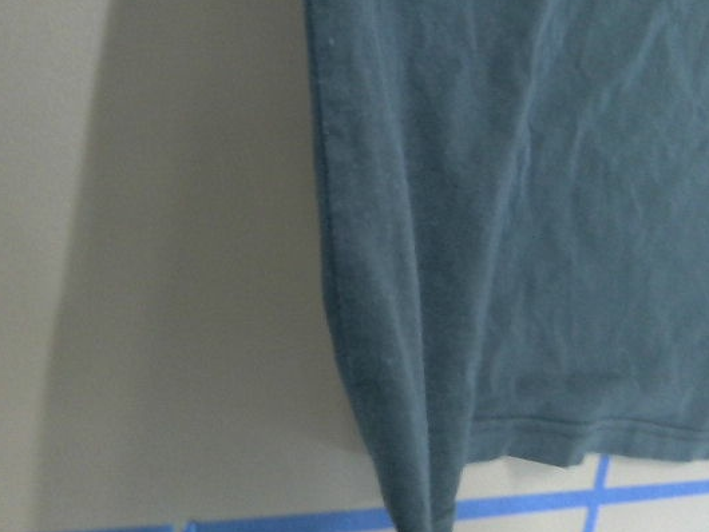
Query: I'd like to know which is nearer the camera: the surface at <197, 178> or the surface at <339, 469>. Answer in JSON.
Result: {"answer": "surface at <197, 178>"}
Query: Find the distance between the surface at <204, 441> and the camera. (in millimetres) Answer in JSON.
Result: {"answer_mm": 216}
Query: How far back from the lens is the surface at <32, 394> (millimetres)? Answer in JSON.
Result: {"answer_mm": 185}
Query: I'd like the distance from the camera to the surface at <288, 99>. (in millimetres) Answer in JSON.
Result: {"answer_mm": 213}
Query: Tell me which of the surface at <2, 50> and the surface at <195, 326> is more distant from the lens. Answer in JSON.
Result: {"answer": "surface at <195, 326>"}
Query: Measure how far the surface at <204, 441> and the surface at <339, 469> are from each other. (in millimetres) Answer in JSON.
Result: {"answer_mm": 59}
